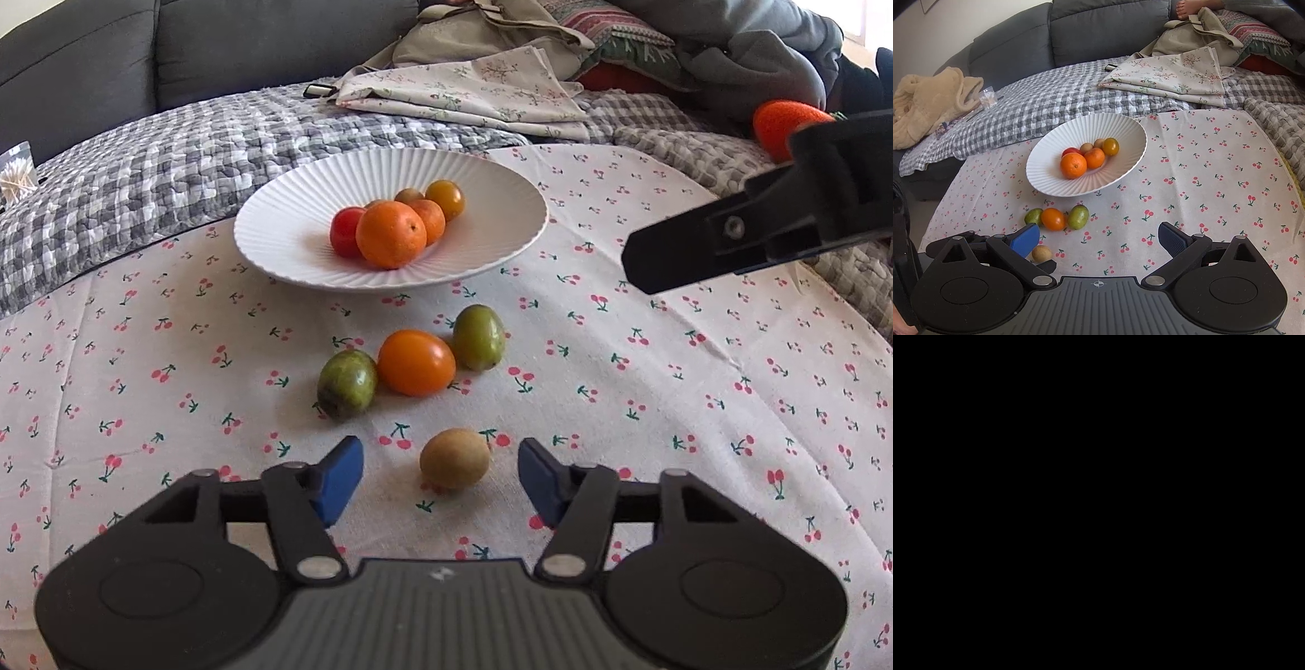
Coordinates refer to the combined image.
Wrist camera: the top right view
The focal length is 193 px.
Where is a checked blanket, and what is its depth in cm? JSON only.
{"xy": [1047, 103], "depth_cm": 46.7}
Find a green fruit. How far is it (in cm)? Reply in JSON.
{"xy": [1033, 215], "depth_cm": 26.9}
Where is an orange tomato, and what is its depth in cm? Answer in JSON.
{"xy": [1053, 218], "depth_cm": 25.8}
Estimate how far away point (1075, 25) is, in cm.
68.2
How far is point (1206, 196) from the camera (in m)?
0.240
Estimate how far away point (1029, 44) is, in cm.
76.0
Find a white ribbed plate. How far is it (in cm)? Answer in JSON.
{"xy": [1125, 129], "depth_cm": 34.6}
